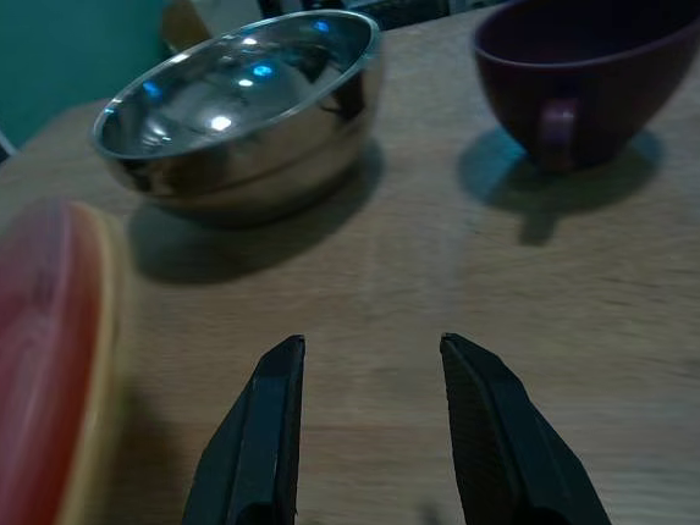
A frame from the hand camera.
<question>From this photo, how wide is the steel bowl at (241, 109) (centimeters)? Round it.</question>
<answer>roughly 15 cm</answer>
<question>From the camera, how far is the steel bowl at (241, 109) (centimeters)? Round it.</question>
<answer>I'd estimate 34 cm.</answer>
